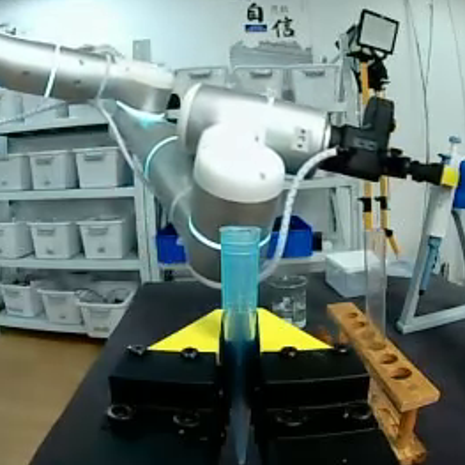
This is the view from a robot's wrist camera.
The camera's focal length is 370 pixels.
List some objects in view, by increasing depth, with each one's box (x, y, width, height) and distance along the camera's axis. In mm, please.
- white storage bin: [78, 281, 60, 57]; 1863 mm
- white box: [28, 221, 53, 37]; 1991 mm
- white storage bin: [78, 214, 58, 44]; 2020 mm
- white storage bin: [28, 150, 50, 39]; 2022 mm
- white box: [74, 147, 55, 40]; 2034 mm
- white storage bin: [290, 64, 49, 46]; 2053 mm
- white storage bin: [232, 65, 54, 32]; 2065 mm

